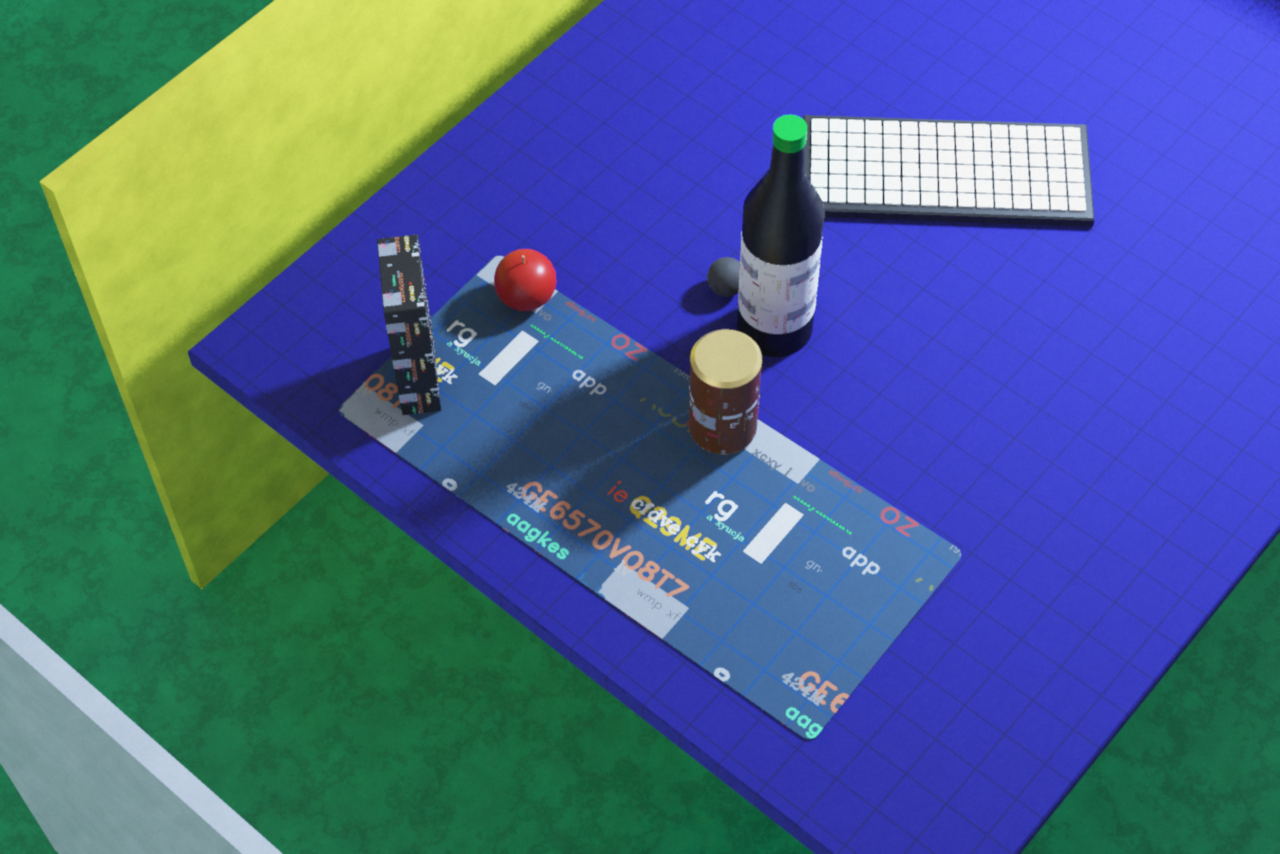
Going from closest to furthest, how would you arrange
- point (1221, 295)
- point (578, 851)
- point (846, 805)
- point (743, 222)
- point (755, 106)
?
point (846, 805) → point (743, 222) → point (1221, 295) → point (755, 106) → point (578, 851)

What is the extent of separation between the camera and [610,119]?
2294mm

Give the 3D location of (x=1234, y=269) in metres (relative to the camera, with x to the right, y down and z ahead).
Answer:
(0.606, -0.160, 2.178)

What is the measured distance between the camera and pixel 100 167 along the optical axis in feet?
6.849

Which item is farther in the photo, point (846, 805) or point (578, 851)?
point (578, 851)

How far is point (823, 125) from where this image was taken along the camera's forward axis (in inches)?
89.17

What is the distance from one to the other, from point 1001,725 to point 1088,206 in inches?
23.45

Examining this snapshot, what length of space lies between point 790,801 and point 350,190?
38.03 inches

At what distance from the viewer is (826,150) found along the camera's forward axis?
2246mm

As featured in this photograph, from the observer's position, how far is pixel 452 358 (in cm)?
212.3

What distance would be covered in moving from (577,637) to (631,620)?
0.052 metres

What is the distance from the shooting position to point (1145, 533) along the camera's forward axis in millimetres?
2010

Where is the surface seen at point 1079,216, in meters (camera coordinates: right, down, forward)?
(0.452, -0.217, 2.199)

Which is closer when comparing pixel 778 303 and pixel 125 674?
pixel 778 303

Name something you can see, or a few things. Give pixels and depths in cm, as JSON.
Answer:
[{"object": "ball", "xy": [724, 276], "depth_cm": 213.3}, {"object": "box", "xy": [409, 324], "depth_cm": 196.4}]

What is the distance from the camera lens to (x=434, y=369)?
202.9cm

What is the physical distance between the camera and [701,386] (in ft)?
6.473

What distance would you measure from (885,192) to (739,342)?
32.8 cm
